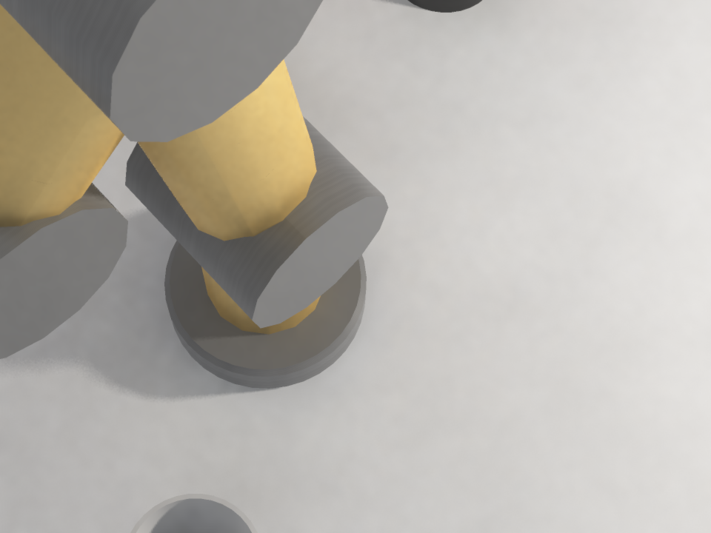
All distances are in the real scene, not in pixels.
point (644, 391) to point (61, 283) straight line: 44.4 centimeters.
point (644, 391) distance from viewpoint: 89.9 centimeters.
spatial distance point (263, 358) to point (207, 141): 31.5 centimeters.
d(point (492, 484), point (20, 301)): 38.1 centimeters.
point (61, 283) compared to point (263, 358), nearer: Point (61, 283).
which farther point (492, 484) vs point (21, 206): Point (492, 484).
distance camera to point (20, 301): 62.5 centimeters.
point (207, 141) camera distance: 57.3 centimeters.
